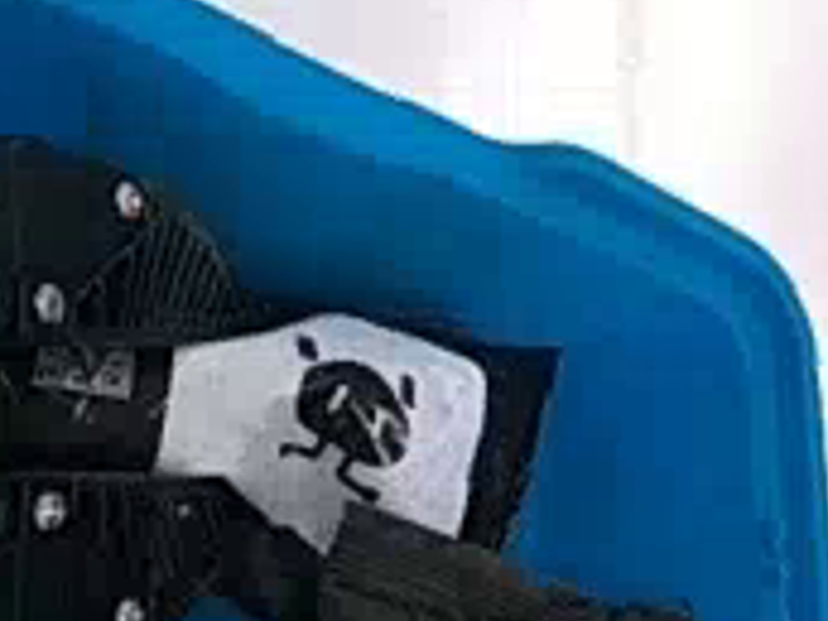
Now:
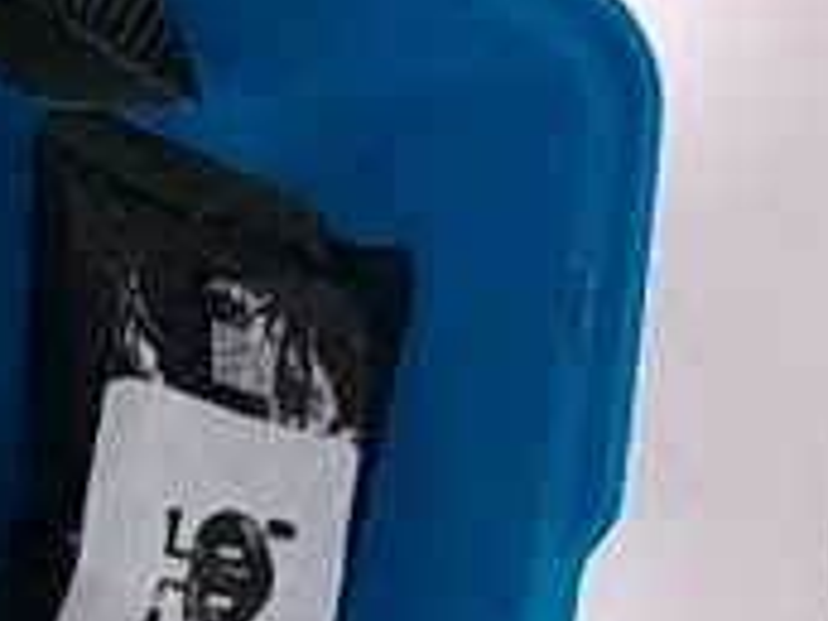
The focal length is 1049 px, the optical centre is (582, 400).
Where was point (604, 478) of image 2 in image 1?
out of view
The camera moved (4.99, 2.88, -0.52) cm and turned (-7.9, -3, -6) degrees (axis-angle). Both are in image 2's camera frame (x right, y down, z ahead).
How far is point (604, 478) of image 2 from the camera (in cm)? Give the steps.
In image 1: out of view, so can't triangulate
Depth ≈ 21.8 cm
